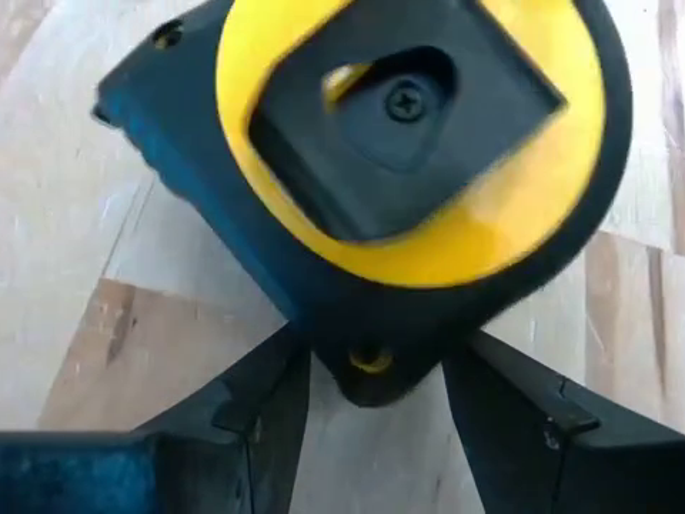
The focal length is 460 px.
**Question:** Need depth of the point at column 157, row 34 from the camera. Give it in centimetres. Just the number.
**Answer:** 7.8

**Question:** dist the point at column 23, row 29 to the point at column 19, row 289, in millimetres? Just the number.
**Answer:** 79

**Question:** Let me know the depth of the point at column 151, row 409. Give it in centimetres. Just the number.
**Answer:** 10.3

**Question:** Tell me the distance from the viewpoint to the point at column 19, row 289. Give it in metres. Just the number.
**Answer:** 0.107

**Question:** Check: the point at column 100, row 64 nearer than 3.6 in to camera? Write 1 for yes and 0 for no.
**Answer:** 0

